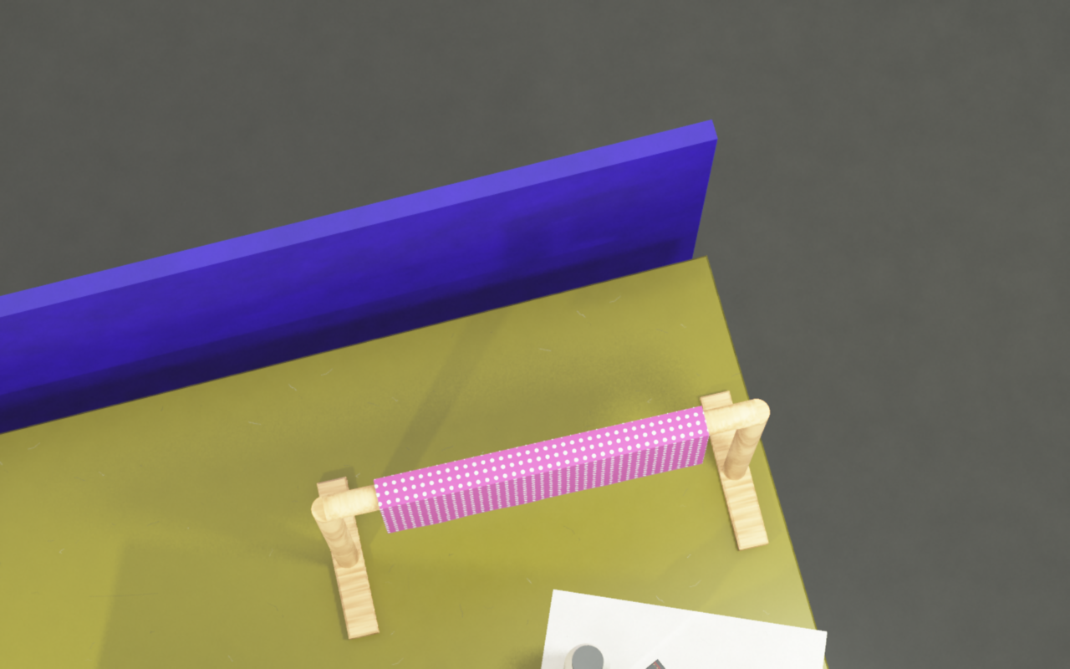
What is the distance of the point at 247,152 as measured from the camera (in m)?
3.277

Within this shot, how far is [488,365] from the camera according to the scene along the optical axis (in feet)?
7.707

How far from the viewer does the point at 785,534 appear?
7.553 feet

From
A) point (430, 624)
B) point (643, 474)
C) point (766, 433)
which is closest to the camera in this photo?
point (643, 474)

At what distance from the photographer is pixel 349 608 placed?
2272 millimetres

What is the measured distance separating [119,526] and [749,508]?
631mm

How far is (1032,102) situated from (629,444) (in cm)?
145.8

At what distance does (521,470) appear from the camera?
2043 mm

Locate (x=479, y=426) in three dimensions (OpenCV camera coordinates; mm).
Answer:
(-56, 93, 2333)

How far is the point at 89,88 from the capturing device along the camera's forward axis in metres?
3.303

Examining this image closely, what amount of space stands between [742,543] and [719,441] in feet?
0.350

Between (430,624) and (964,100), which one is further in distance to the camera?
(964,100)

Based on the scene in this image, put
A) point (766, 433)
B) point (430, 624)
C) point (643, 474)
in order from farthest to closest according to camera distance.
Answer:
point (766, 433) → point (430, 624) → point (643, 474)

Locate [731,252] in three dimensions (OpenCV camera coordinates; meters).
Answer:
(0.277, -0.114, 3.235)

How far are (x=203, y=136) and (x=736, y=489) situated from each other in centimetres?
126.8

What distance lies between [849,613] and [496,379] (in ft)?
3.098

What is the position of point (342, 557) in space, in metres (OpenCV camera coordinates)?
(-0.186, 0.215, 2.221)

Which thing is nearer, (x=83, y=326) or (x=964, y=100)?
(x=83, y=326)

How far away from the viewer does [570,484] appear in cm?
211.1

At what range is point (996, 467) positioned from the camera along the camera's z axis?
10.343ft

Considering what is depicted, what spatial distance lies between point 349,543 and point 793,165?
1290mm

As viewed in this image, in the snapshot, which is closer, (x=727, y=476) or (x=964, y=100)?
(x=727, y=476)

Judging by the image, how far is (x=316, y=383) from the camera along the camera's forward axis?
2.345 m
